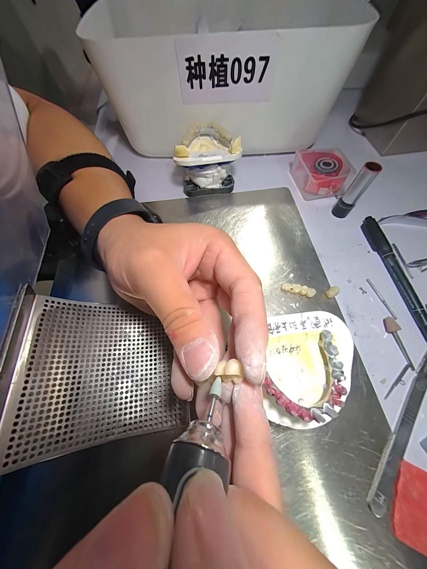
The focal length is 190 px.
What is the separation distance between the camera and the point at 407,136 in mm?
258

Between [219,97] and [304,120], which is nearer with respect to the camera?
[219,97]

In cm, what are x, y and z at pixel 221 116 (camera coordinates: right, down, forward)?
(1.0, -20.7, 23.8)

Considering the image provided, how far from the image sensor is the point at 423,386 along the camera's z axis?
157 millimetres

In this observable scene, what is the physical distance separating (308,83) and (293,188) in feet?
0.341

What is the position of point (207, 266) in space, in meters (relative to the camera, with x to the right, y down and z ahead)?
(-0.004, -0.011, 0.119)

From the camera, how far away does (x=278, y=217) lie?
0.240m

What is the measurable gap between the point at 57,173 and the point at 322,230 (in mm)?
282

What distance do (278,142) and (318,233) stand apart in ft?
0.499

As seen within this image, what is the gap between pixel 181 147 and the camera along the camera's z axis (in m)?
0.215

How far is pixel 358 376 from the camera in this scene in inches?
6.43

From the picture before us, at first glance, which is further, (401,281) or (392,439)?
(401,281)

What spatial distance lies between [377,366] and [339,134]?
45.5cm

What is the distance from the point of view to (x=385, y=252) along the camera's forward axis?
203mm

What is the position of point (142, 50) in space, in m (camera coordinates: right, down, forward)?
(-0.068, -0.225, 0.185)

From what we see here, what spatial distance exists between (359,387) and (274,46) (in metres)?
0.317

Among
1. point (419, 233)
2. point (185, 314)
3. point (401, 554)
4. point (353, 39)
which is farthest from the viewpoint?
point (419, 233)

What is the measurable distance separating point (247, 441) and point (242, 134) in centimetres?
32.0

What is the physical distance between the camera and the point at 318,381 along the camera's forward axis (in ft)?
0.397

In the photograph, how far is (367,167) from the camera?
188 mm

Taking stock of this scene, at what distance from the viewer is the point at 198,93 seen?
21.8 centimetres

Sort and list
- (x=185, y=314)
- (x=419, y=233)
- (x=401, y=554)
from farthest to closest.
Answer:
(x=419, y=233), (x=401, y=554), (x=185, y=314)
